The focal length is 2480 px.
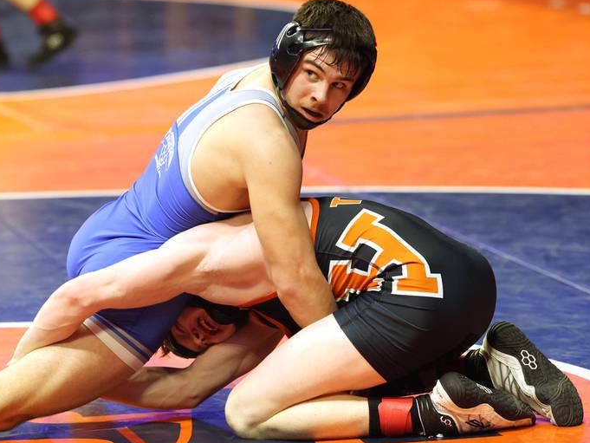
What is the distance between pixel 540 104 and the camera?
17730 millimetres

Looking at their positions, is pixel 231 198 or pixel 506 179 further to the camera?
pixel 506 179

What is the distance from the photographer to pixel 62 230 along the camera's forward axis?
11993mm

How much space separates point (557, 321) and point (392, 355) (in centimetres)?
235

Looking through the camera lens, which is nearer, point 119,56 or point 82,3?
point 119,56

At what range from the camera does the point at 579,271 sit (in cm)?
1056

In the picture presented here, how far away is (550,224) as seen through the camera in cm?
1206

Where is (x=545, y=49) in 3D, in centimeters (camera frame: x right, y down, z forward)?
(220, -151, 2177)

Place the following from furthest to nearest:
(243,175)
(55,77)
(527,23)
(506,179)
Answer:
1. (527,23)
2. (55,77)
3. (506,179)
4. (243,175)

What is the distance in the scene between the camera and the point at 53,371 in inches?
282

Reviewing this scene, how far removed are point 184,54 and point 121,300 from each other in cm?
1518

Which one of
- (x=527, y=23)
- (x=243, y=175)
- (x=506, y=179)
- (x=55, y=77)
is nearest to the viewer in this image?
(x=243, y=175)

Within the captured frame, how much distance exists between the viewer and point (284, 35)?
716 centimetres

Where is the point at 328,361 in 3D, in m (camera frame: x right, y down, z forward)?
(0.10, 0.40, 7.05)

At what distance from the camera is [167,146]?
7561 mm

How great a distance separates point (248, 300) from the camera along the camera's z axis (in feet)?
24.1

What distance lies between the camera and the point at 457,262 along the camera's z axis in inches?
284

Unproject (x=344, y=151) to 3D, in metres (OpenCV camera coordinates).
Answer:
(0.31, -0.43, 15.31)

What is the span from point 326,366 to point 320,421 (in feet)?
0.59

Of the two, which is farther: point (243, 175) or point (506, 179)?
point (506, 179)

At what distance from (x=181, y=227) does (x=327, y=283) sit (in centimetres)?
48

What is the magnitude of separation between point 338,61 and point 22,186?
686 cm

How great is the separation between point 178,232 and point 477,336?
0.94m
